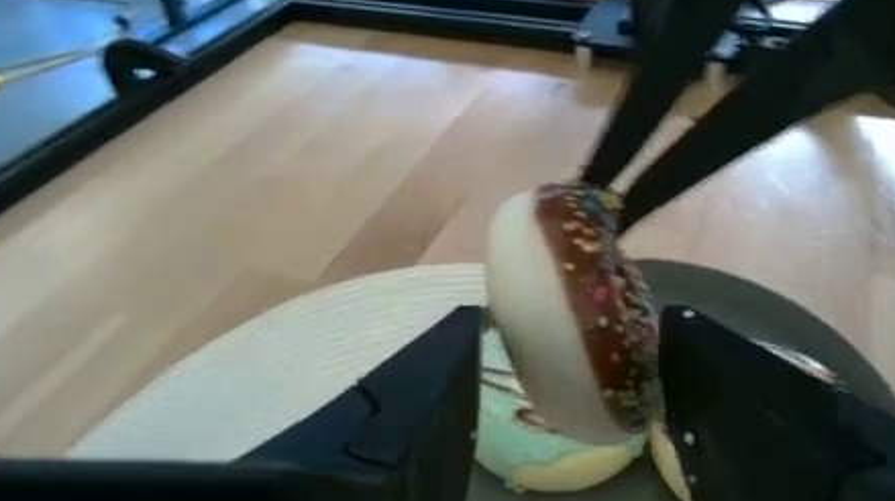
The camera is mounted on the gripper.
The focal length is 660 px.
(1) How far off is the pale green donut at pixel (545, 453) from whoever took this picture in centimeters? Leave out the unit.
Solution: 24.1
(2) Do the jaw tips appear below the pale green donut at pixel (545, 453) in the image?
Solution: no
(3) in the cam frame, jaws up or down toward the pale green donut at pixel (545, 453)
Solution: down
